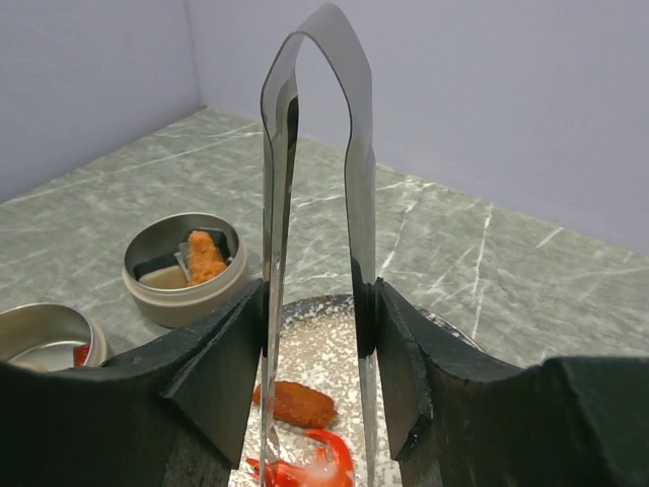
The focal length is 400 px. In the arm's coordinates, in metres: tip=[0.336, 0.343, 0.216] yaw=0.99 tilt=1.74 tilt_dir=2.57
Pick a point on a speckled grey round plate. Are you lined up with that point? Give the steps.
Speckled grey round plate: at (318, 334)
Spot straight below the gripper: (320, 477)
Gap right in the image ≈ -0.005 m
Gap up in the image ≈ 0.123 m
Image right, in the arm's axes = (cos(yaw), sin(yaw)) = (cos(0.99), sin(0.99)) = (0.549, 0.836)
Image up, in the arm's axes = (-sin(yaw), cos(yaw)) = (-0.836, 0.549)
Move = gap right × image right + gap up × image up = -0.005 × (0.549, 0.836) + 0.123 × (-0.836, 0.549) = (-0.106, 0.063) m
Target = tip + move = (0.336, 0.343) + (-0.106, 0.063) = (0.230, 0.406) m
Length of the move = √((-0.106)² + 0.063²) = 0.123 m
Lined up (within 0.02 m)? 0.123 ≥ 0.02, so no
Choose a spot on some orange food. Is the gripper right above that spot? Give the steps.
Orange food: at (302, 406)
Spot straight below the gripper: (320, 477)
Gap right in the image ≈ -0.015 m
Gap up in the image ≈ 0.046 m
Image right, in the arm's axes = (cos(yaw), sin(yaw)) = (cos(0.99), sin(0.99)) = (0.549, 0.836)
Image up, in the arm's axes = (-sin(yaw), cos(yaw)) = (-0.836, 0.549)
Move = gap right × image right + gap up × image up = -0.015 × (0.549, 0.836) + 0.046 × (-0.836, 0.549) = (-0.047, 0.013) m
Target = tip + move = (0.336, 0.343) + (-0.047, 0.013) = (0.289, 0.356) m
Length of the move = √((-0.047)² + 0.013²) = 0.049 m
Lined up (within 0.02 m)? 0.049 ≥ 0.02, so no
